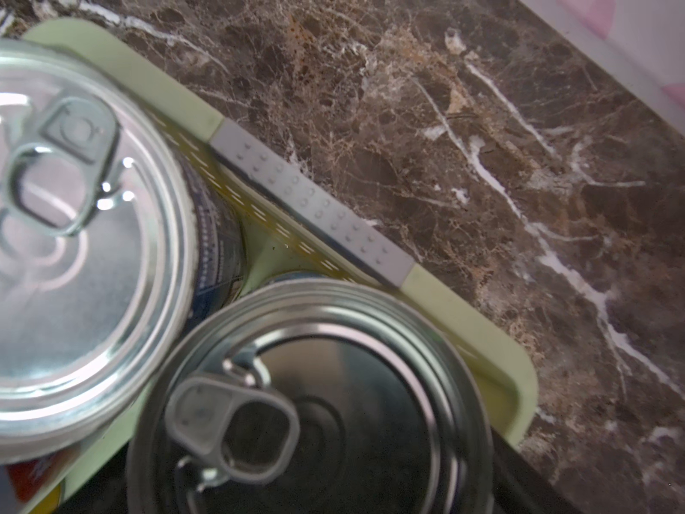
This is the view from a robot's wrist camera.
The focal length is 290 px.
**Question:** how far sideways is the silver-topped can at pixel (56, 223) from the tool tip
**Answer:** left by 56 mm

